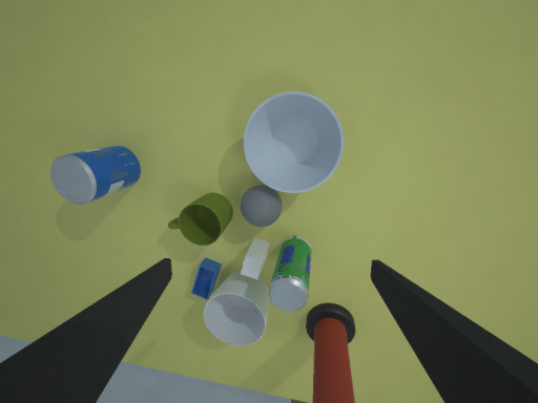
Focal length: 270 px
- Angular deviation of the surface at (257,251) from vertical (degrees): 0
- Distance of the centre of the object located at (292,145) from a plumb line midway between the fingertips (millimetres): 30
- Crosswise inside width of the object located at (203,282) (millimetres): 29
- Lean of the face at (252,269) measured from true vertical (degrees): 90
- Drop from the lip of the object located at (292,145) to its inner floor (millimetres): 57
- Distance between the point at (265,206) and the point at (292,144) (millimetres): 107
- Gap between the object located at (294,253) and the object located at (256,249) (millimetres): 21
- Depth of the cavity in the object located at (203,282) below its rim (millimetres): 24
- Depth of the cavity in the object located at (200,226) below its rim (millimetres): 62
